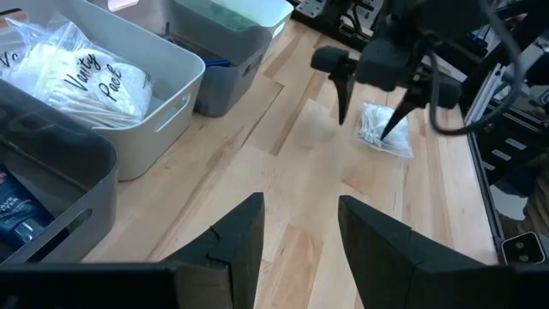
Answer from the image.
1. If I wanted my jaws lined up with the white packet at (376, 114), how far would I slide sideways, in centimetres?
15.5 right
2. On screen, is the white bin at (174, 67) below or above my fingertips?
above
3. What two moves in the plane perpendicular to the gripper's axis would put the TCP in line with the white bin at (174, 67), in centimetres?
12.6 left, then 4.4 up
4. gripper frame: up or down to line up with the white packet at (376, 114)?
down
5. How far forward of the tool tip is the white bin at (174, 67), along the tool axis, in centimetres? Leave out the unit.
22.9
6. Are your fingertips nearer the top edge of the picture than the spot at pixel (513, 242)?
yes
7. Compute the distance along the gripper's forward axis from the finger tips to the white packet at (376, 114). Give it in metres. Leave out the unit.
0.366
